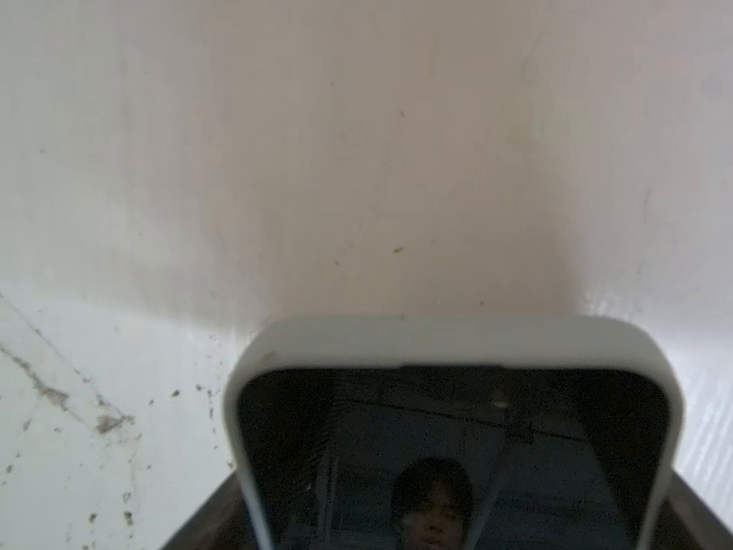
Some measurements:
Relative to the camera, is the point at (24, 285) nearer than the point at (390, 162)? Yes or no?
no
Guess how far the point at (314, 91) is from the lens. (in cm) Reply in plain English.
The point at (314, 91) sits about 9.8 cm away.
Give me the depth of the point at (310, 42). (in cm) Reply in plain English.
Roughly 9.4 cm from the viewpoint.
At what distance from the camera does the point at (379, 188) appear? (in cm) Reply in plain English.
Approximately 10.4 cm.
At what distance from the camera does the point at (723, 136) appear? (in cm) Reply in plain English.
Depth: 8.4 cm.
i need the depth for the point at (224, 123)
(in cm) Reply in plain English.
It's about 10.4 cm away.
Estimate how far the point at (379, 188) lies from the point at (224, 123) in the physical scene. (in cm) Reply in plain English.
That's roughly 3.5 cm.
